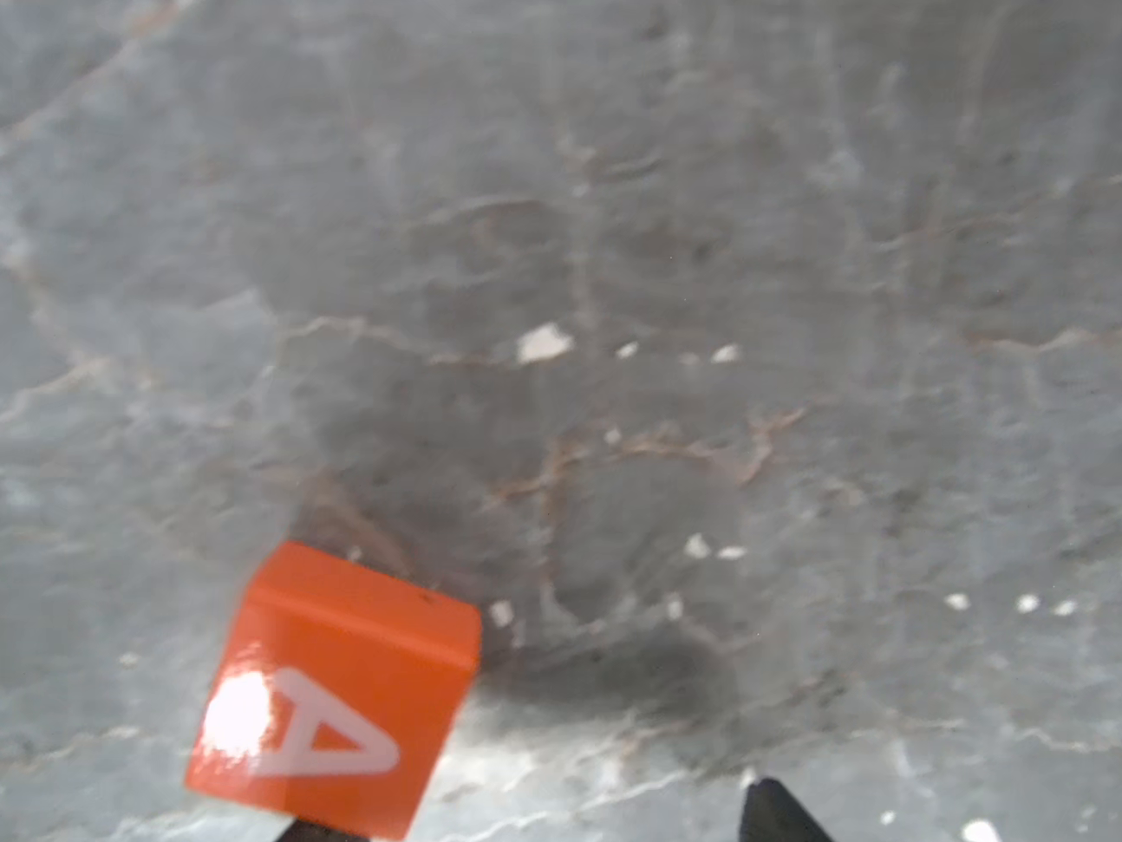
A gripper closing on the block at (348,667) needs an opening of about 2.9 cm.
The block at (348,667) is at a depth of 7.3 cm.
